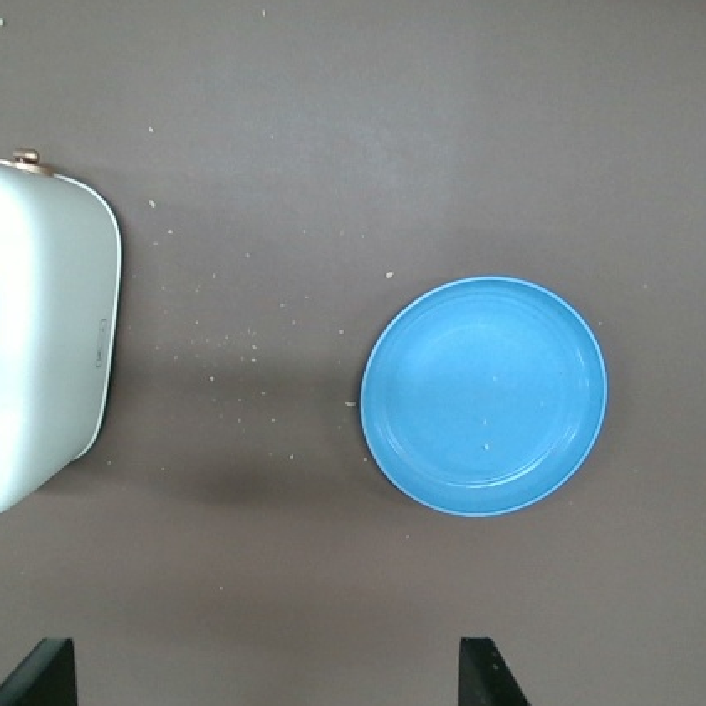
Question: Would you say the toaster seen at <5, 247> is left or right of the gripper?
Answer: left

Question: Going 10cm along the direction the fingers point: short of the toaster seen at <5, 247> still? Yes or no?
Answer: Yes

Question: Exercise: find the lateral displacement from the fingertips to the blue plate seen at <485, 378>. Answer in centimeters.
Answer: right by 15.4

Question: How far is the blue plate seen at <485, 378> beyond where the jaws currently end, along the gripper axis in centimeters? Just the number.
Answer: 37.8

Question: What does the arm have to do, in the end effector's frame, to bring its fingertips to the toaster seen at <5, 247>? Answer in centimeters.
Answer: left by 16.2 / up by 13.4 / forward by 21.2

